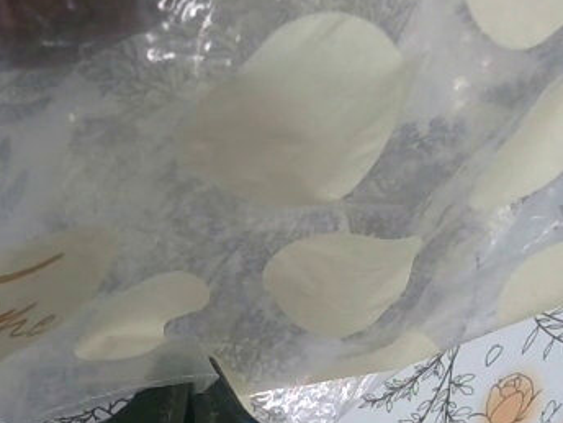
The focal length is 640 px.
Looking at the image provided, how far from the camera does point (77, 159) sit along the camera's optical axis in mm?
125

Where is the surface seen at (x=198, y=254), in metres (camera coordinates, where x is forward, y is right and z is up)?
(0.143, -0.019, -0.010)

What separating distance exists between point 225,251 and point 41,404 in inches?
2.31

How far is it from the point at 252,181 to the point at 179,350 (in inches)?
1.66

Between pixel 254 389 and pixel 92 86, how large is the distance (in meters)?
0.09

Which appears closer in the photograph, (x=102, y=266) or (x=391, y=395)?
(x=102, y=266)

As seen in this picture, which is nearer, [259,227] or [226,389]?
[226,389]

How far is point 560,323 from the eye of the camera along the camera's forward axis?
19.3 cm

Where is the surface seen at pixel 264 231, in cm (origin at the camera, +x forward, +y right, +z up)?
(14.7, -0.4, -0.5)

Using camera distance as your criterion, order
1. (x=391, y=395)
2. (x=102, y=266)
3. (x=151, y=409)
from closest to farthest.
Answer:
1. (x=151, y=409)
2. (x=102, y=266)
3. (x=391, y=395)

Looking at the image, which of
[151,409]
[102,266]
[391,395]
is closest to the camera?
[151,409]

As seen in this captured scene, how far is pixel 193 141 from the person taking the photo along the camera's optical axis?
133 mm

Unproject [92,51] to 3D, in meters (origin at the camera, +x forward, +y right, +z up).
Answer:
(0.121, -0.035, 0.030)

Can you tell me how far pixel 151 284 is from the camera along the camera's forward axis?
0.459 feet

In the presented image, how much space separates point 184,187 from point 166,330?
3.4cm

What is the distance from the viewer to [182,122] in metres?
0.13

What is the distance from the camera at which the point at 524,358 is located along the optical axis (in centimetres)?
19.4

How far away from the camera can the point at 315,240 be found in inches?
5.94

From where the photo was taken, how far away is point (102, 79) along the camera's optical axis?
12.3cm

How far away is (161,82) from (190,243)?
0.114 ft

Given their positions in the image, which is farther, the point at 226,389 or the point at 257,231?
the point at 257,231

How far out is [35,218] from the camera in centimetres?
12.5
